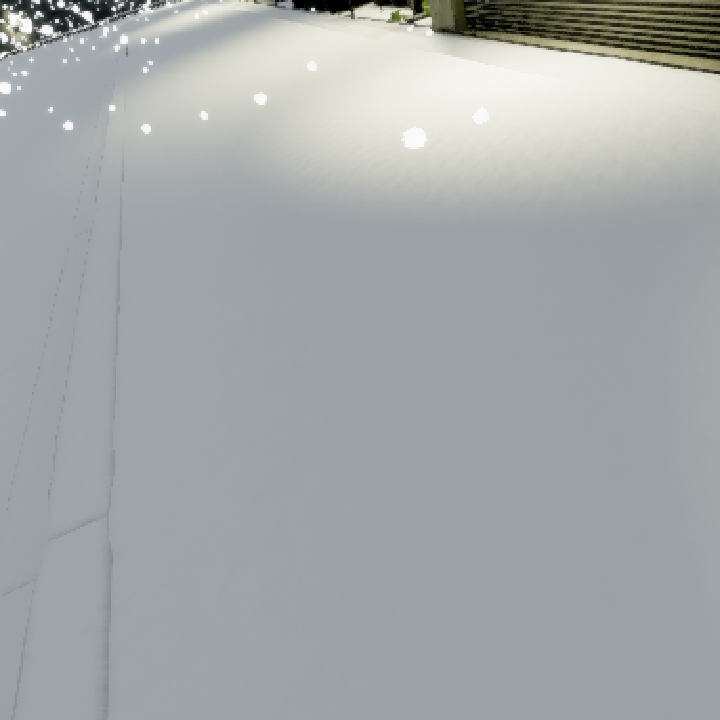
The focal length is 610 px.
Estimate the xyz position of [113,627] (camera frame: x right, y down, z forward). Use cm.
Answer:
(-101, 107, 259)

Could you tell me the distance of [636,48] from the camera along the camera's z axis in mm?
6986

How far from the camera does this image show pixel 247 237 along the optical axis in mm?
5243

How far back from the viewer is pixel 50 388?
4.44m

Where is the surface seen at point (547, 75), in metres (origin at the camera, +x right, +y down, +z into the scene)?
(2.28, -3.51, 7.31)

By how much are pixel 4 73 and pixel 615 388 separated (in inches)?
1685

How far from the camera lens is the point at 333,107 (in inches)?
311

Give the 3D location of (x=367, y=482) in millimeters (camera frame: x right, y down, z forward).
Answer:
(19, 528, 2878)

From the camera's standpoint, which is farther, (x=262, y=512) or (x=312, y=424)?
(x=312, y=424)

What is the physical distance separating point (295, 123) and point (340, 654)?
6.94 meters

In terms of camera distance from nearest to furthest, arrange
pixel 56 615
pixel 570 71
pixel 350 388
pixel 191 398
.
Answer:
pixel 56 615 → pixel 350 388 → pixel 191 398 → pixel 570 71

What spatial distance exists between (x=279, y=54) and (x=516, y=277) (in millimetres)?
10855

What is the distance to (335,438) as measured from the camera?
10.3 feet

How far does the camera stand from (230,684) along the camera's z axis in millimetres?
2322

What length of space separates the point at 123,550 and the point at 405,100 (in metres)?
6.30

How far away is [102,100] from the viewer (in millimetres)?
15384

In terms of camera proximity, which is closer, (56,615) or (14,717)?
(14,717)

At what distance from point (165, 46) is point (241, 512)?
843 inches

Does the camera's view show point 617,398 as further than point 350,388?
No

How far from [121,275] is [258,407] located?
2.62 meters

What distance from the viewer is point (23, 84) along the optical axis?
2480cm

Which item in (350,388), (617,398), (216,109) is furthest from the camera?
(216,109)

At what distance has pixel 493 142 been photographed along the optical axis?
220 inches
